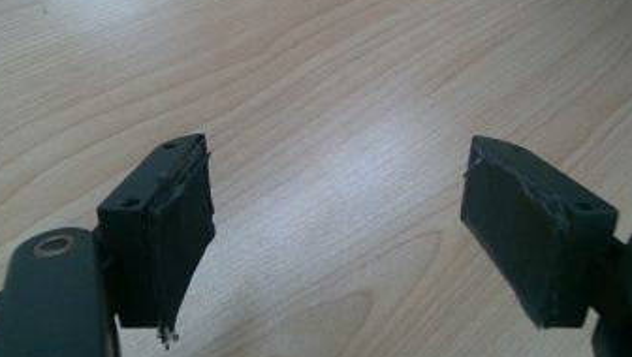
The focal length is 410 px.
What depth would a depth sensor at the camera report for the spot at <247, 209>? No need to be exact. Answer: 6 inches
I'm trying to tell which is farther from the camera, the spot at <384, 66> or the spot at <501, 211>. Answer: the spot at <384, 66>
Tell me how much more distant the spot at <31, 171> is than the spot at <151, 288>. No need to be exact. Answer: 3 inches
How far from the camera would you say the spot at <499, 188> is? No need to be exact. Answer: 4 inches
So how far away from us is the spot at <531, 188> in this picture? No need to be exact. Answer: 3 inches
The spot at <501, 211> is how far from the spot at <247, 209>? No need to be exact. Answer: 4 inches
